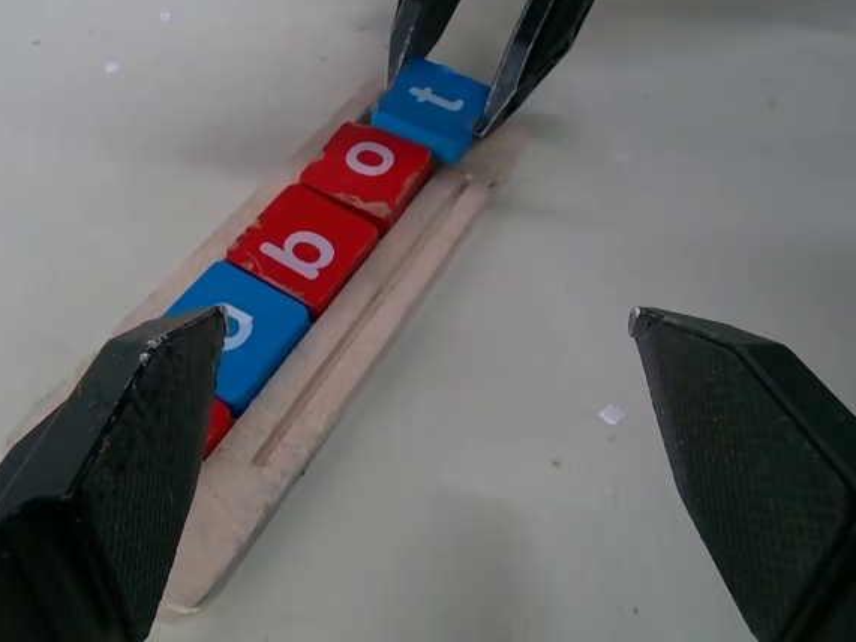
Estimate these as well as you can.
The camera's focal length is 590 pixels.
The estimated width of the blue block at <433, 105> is 3.0 cm.
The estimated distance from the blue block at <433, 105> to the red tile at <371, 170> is 3.4 cm.
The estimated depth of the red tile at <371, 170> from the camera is 17.8 cm.
